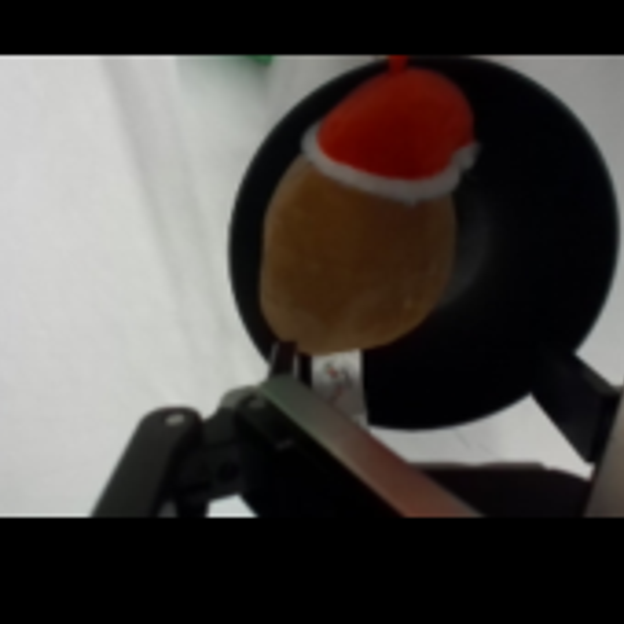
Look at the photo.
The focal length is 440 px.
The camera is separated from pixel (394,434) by 30.0 centimetres.
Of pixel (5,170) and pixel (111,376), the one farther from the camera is pixel (111,376).
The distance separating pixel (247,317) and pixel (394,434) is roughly 14.6 centimetres.
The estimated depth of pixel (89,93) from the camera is 24.8 centimetres.
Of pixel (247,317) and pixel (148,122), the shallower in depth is pixel (247,317).
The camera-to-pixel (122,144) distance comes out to 25.5 centimetres.
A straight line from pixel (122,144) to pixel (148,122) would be 2.0 centimetres long.
